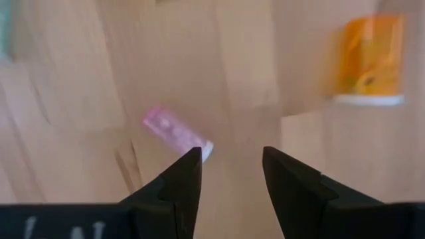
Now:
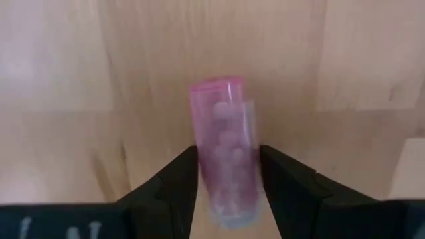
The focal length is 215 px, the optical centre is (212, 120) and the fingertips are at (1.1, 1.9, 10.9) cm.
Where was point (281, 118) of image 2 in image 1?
[212, 116]
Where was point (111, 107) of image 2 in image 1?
[123, 123]
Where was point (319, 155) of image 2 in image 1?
[237, 134]
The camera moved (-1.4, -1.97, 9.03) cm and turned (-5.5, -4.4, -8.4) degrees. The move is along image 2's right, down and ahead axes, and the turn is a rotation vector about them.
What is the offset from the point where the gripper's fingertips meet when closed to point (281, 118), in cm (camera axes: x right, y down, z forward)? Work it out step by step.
Match in image 1: (212, 116)
Lens distortion: small
With the camera's turn undone = (212, 116) rotated by (5.5, 4.4, 8.4) degrees = (231, 97)
Disparity in x = 231 − 281 = -50 px
Pixels from centre = 231 − 212 = 19 px
Depth = (focal length × move right − pixels from centre × move ahead) ÷ disparity = (215 × (-1.4) − 19 × 9.03) ÷ (-50) = (-301 − 171.57) ÷ (-50) = -472.57 ÷ (-50) = 9.5 cm
Right of the camera = (x − centre x) × depth ÷ focal length = (281 − 212) × 9.5 ÷ 215 = 3.0 cm
Down from the camera = (y − centre y) × depth ÷ focal length = (118 − 120) × 9.5 ÷ 215 = -0.1 cm
From the fingertips = (right, down, depth) − fingertips = (3.0, -0.1, 9.5) − (1.1, 1.9, 10.9) = (1.9, -2.0, -1.4) cm
Between the fingers? no
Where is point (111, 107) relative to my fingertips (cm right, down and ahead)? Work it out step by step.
Match in image 1: (123, 123)
Lens distortion: small
With the camera's turn undone = (123, 123) rotated by (5.5, 4.4, 8.4) degrees = (143, 91)
Disparity in x = 143 − 111 = 32 px
Pixels from centre = 143 − 212 = -69 px
Depth = (focal length × move right − pixels from centre × move ahead) ÷ disparity = (215 × (-1.4) − (-69) × 9.03) ÷ 32 = (-301 − (-623.07)) ÷ 32 = 322.07 ÷ 32 = 10.1 cm
Right of the camera = (x − centre x) × depth ÷ focal length = (111 − 212) × 10.1 ÷ 215 = -4.7 cm
Down from the camera = (y − centre y) × depth ÷ focal length = (107 − 120) × 10.1 ÷ 215 = -0.6 cm
From the fingertips = (right, down, depth) − fingertips = (-4.7, -0.6, 10.1) − (1.1, 1.9, 10.9) = (-5.8, -2.5, -0.8) cm
Between the fingers? no
